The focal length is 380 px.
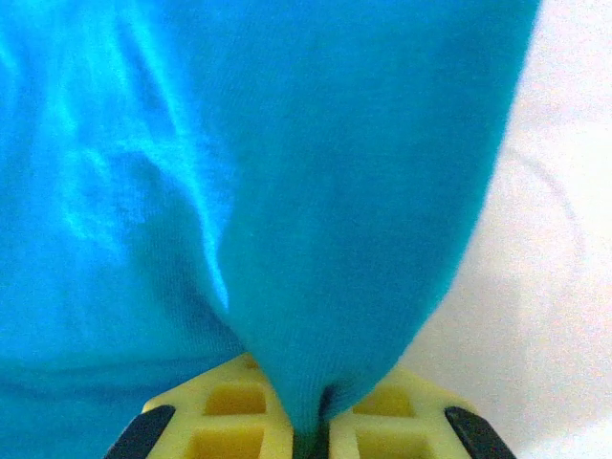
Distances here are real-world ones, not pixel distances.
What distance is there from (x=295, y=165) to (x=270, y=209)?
0.01 metres

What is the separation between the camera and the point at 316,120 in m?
0.09

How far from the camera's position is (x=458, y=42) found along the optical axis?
84 mm

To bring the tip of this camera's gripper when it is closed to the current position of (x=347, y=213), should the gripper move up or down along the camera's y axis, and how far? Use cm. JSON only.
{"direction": "up", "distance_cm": 3.7}

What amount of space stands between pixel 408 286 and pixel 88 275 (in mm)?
93

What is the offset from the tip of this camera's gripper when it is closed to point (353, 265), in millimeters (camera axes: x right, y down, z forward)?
(10, -25, -6)

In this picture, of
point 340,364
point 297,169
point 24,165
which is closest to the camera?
point 340,364

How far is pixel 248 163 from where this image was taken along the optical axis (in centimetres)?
9.9

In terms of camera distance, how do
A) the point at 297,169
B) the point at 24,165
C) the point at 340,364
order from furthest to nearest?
the point at 24,165 > the point at 297,169 > the point at 340,364

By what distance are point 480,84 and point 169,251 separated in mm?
90

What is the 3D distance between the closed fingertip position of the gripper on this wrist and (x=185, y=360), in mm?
36

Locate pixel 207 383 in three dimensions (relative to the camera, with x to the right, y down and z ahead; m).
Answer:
(-0.018, 0.029, 0.071)

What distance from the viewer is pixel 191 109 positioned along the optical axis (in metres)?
0.10

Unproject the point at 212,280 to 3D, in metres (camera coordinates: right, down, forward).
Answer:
(-0.025, 0.014, 0.101)

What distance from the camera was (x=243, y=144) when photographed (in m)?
0.10

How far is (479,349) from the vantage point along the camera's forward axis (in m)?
0.09

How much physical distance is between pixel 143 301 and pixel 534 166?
0.11 meters

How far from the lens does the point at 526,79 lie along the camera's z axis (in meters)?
0.08

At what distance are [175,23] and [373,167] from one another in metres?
0.07

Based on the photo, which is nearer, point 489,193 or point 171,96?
point 489,193

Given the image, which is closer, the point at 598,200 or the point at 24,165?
the point at 598,200

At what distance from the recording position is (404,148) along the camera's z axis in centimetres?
8.7

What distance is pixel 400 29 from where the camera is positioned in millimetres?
87

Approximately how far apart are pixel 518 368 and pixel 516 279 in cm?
2.1

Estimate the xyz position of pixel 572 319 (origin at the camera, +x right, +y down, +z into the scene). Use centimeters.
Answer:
(6.0, 2.0, 8.3)

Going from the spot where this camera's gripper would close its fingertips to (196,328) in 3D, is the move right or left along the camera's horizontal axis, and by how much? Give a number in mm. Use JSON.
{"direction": "left", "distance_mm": 31}
